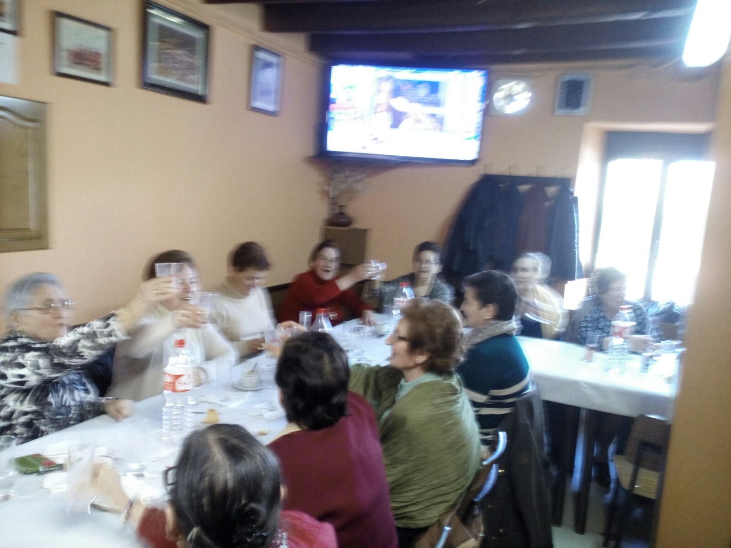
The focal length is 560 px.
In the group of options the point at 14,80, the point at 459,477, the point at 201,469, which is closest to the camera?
the point at 201,469

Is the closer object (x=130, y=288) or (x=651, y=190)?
(x=130, y=288)

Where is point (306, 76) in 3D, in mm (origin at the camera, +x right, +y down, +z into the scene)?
(-491, -1643, 4605)

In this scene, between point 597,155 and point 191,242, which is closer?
point 191,242

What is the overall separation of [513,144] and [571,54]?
81 centimetres

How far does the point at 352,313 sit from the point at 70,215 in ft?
6.84

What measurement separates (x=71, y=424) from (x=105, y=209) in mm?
1463

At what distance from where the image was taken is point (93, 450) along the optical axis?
1.28 metres

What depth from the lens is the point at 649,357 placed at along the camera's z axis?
2.90 meters

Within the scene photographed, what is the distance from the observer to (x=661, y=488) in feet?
6.06

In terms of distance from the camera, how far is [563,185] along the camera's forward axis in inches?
179

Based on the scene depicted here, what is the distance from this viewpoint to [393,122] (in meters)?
4.48

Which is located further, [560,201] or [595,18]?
[560,201]

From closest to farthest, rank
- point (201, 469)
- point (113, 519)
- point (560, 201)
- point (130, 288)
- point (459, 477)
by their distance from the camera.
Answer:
point (201, 469) < point (113, 519) < point (459, 477) < point (130, 288) < point (560, 201)

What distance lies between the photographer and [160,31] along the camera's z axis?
10.1 feet

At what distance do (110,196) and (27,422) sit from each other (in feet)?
5.15

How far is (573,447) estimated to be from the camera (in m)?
2.89

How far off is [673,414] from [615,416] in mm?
1573

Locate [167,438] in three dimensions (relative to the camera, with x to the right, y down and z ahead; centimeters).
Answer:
(-60, 50, 167)

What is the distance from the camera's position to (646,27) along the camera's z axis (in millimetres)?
3562

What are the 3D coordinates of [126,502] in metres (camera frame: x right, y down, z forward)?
(-0.53, 0.50, 1.23)

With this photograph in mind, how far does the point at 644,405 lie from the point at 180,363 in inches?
81.3

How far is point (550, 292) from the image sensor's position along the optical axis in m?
3.99
